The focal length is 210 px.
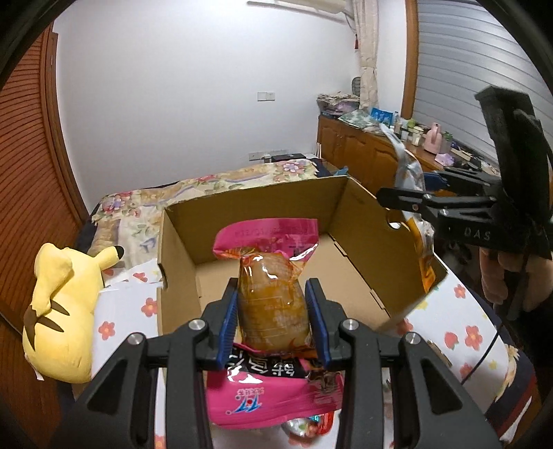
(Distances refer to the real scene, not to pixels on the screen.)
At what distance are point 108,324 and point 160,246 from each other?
197mm

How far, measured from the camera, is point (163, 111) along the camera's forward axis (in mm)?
1399

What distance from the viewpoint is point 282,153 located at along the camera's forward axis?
210.8cm

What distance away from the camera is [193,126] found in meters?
1.59

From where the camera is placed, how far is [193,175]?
1881 millimetres

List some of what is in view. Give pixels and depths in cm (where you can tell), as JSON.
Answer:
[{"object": "yellow plush toy", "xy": [62, 307]}, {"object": "white flowered cloth", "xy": [460, 332]}, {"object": "flowered bed", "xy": [214, 187], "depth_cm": 112.4}, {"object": "wooden cabinet", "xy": [359, 152], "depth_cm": 160.0}, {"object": "open cardboard box", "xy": [277, 204], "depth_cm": 33.2}, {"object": "pink snack packet", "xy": [271, 297], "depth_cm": 9.3}]

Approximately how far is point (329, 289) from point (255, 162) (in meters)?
1.92

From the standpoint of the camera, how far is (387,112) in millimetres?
1488

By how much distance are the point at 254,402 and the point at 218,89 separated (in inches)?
76.51

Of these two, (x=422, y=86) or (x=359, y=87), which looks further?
(x=359, y=87)

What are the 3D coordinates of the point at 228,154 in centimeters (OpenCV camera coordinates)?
(-44.4, -71.1, 189.0)

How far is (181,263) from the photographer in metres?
0.27

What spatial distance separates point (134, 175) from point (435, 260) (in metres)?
2.12

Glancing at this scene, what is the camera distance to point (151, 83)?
3.925ft

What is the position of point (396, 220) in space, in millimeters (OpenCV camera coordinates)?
(171, -13, 266)

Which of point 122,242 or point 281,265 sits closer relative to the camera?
point 281,265

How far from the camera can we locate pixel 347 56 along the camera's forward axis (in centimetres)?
158.1

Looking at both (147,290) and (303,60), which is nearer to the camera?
(147,290)
